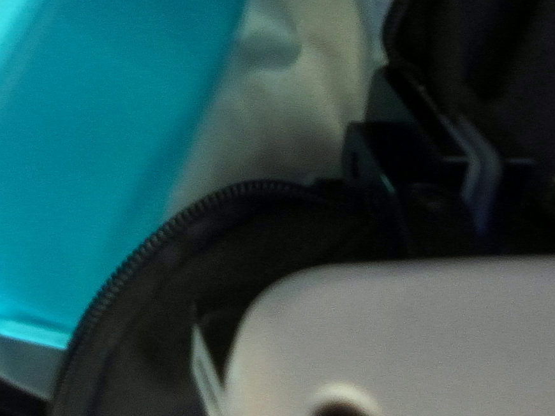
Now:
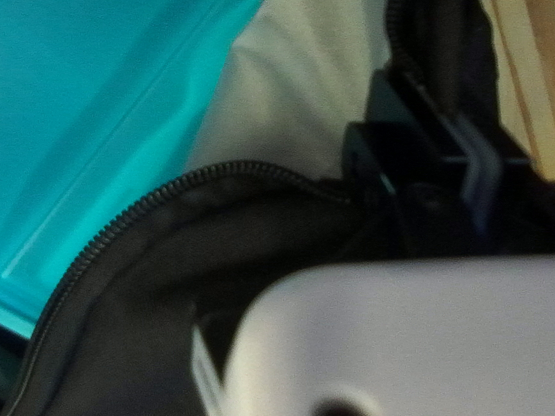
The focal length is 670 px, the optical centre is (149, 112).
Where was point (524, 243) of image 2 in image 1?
on the gripper
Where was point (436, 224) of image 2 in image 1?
on the gripper
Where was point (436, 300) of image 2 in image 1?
on the gripper
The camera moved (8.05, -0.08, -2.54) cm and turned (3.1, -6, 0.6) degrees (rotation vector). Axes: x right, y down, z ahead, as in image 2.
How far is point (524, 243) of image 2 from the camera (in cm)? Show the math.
Same point in image 1: it moves with the camera, so can't triangulate
Depth: about 11.9 cm
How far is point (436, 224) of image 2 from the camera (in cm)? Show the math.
Same point in image 1: it moves with the camera, so can't triangulate
Depth: about 11.3 cm
